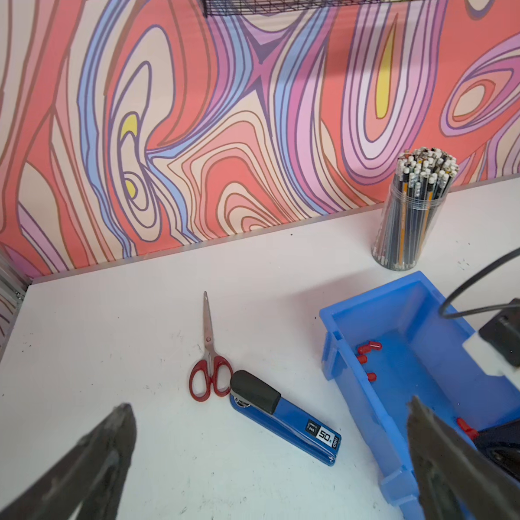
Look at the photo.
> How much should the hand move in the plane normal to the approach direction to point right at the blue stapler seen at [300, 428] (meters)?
Right 0.038 meters; down 0.235 meters
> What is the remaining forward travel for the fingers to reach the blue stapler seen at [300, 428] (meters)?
Around 0.156 meters
